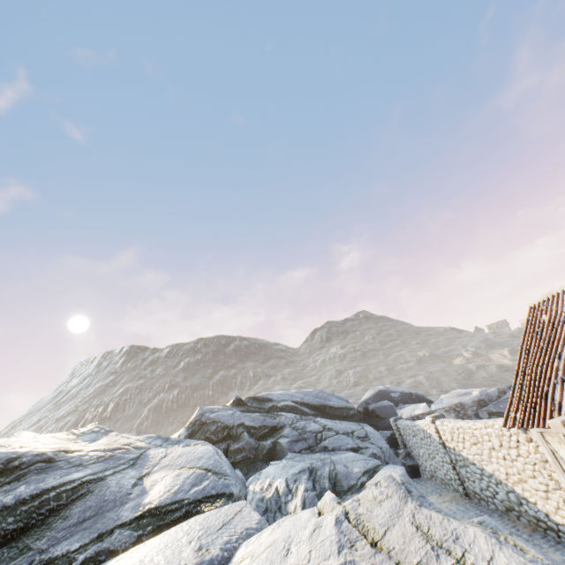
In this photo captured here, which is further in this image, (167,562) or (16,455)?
(16,455)

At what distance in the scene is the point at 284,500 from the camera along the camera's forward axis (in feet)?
30.6

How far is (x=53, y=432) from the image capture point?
245ft

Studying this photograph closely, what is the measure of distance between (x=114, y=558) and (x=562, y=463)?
10.1 meters

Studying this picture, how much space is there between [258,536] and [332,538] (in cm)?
208

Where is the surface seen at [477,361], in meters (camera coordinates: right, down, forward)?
(43.26, 17.56, 62.78)

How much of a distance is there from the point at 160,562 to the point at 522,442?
943 centimetres

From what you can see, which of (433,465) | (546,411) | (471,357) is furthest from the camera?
(471,357)

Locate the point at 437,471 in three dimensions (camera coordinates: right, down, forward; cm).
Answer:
(785, 959, 1431)

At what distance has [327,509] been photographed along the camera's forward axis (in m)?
4.32

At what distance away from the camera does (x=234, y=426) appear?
16.6 m

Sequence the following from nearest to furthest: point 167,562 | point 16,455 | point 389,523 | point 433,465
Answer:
1. point 389,523
2. point 167,562
3. point 16,455
4. point 433,465

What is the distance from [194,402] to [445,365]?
213 ft

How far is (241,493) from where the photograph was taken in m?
8.44

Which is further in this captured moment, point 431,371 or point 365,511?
point 431,371

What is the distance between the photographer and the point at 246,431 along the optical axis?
53.9 feet

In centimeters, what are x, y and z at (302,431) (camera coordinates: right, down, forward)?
(116, 866, 1644)

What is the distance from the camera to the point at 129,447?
11.1m

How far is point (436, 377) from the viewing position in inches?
2222

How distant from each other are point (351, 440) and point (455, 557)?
14.3 metres

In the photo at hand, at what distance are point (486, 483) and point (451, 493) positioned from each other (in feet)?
11.2

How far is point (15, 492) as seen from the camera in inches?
282
